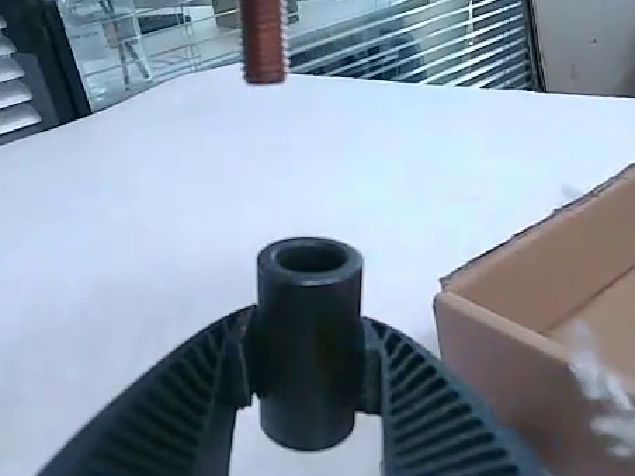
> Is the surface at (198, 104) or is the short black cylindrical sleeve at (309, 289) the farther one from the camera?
the surface at (198, 104)
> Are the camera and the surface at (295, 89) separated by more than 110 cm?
no
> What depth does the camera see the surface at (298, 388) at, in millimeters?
115 mm
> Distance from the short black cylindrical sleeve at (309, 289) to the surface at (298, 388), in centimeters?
2.0 cm
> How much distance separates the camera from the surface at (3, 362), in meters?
0.252 m
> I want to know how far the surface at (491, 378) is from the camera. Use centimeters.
17.9 cm
